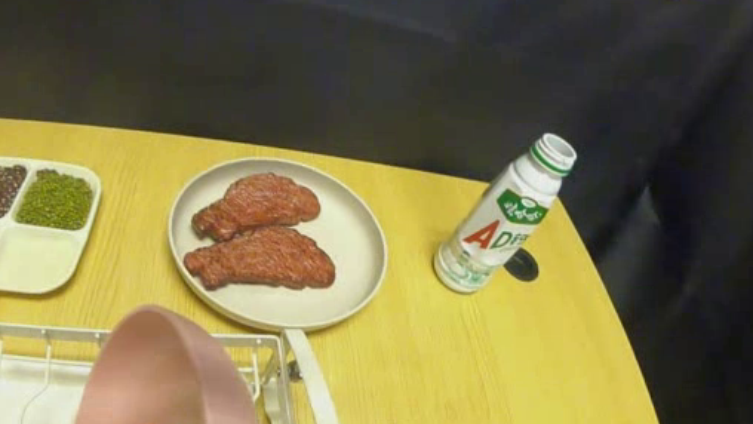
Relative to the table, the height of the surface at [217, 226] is 2.3 cm.
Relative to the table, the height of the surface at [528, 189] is 15.4 cm.
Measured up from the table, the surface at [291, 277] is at 1.9 cm.
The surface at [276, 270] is 2.0 cm above the table.
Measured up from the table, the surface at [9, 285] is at 1.7 cm.
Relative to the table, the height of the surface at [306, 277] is 1.8 cm.
